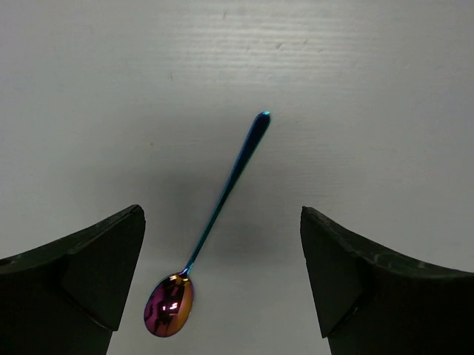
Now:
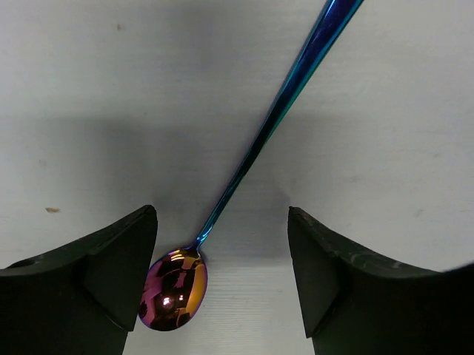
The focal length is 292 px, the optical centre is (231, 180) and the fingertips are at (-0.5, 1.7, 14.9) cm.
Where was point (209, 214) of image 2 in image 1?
[194, 245]
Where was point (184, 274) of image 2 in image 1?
[177, 288]
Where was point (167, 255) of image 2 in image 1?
[166, 279]
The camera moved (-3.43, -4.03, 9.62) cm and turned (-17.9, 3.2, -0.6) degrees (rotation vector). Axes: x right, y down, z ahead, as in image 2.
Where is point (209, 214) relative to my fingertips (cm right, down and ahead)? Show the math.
Match in image 1: (194, 245)
Lens distortion: small
Corrected for the turn = (194, 245) rotated by (17.9, -3.2, 0.6) degrees = (178, 152)
Disparity in y = 152 - 214 = -62 px
Pixels from centre = 152 - 180 = -28 px
Depth = (focal length * move down - pixels from centre * move ahead) / disparity = (292 * (-4.03) - (-28) * 9.62) / (-62) = (-1176.76 - (-269.36)) / (-62) = -907.4 / (-62) = 14.6 cm
Right of the camera = (x - centre x) * depth / focal length = (209 - 231) * 14.6 / 292 = -1.1 cm
Down from the camera = (y - centre y) * depth / focal length = (214 - 180) * 14.6 / 292 = 1.7 cm
From the fingertips = (right, down, depth) - fingertips = (-1.1, 1.7, 14.6) - (-0.5, 1.7, 14.9) = (-0.6, 0.0, -0.3) cm
If I closed now, would that point be between the fingertips? yes
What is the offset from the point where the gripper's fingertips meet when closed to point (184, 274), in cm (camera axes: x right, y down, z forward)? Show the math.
Match in image 1: (177, 288)
Lens distortion: small
Corrected for the turn = (177, 288) rotated by (17.9, -3.2, 0.6) degrees = (163, 192)
Disparity in y = 192 - 274 = -82 px
Pixels from centre = 192 - 180 = 12 px
Depth = (focal length * move down - pixels from centre * move ahead) / disparity = (292 * (-4.03) - 12 * 9.62) / (-82) = (-1176.76 - 115.44) / (-82) = -1292.2 / (-82) = 15.8 cm
Right of the camera = (x - centre x) * depth / focal length = (184 - 231) * 15.8 / 292 = -2.5 cm
Down from the camera = (y - centre y) * depth / focal length = (274 - 180) * 15.8 / 292 = 5.1 cm
From the fingertips = (right, down, depth) - fingertips = (-2.5, 5.1, 15.8) - (-0.5, 1.7, 14.9) = (-2.0, 3.4, 0.9) cm
If I closed now, would that point be between the fingertips? no
